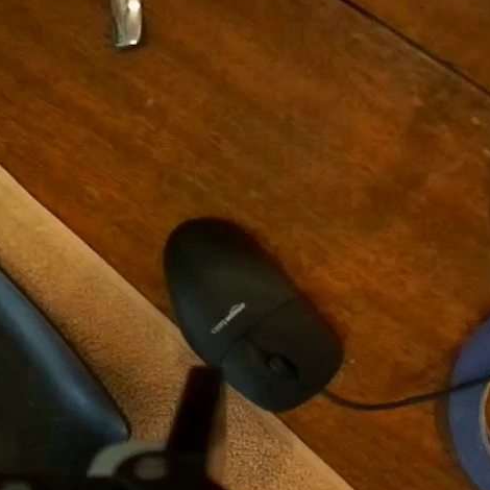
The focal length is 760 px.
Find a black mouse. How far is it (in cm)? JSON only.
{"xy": [258, 331], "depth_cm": 36.3}
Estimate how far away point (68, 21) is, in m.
0.376
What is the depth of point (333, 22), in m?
0.351
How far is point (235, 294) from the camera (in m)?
0.361
